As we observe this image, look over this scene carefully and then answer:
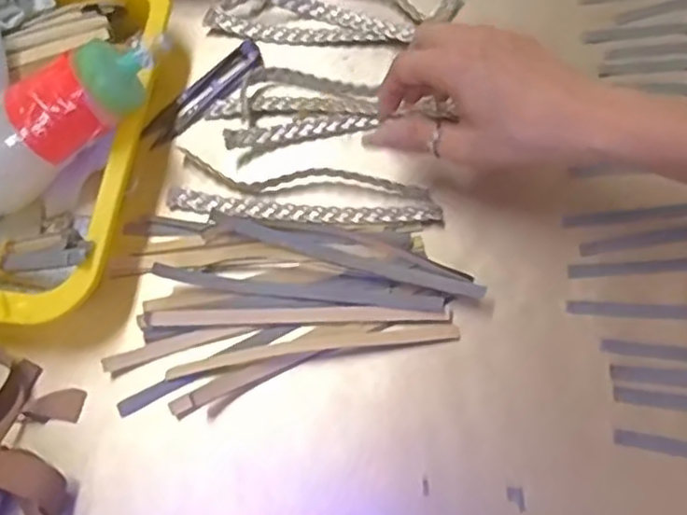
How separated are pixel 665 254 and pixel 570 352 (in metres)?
0.085

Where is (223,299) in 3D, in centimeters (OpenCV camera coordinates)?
(-7.2, 2.5, 42.7)

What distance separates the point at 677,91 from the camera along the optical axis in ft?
1.518

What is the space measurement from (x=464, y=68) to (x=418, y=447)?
0.673 ft

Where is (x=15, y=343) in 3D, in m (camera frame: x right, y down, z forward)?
(-0.198, 0.052, 0.429)

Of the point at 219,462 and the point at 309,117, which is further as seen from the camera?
the point at 309,117

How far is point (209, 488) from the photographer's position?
390mm

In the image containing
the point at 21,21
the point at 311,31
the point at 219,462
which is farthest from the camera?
the point at 311,31

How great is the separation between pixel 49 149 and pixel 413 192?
218mm

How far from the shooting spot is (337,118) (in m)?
0.471

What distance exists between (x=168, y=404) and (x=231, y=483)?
0.058 metres

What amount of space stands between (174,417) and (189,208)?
13.2cm

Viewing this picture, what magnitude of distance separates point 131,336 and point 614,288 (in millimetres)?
285

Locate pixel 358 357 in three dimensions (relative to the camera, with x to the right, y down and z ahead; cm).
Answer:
(0.9, 5.8, 40.8)

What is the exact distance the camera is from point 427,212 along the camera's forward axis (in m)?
0.437

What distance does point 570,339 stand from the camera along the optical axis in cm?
40.2

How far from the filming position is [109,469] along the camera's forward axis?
0.397m

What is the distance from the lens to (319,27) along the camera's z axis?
1.646ft

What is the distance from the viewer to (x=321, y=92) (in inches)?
18.78

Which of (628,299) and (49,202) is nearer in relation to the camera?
(628,299)

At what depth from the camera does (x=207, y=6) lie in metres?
0.511

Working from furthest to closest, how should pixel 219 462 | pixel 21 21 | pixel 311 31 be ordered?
pixel 311 31
pixel 21 21
pixel 219 462

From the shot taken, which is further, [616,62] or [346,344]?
[616,62]
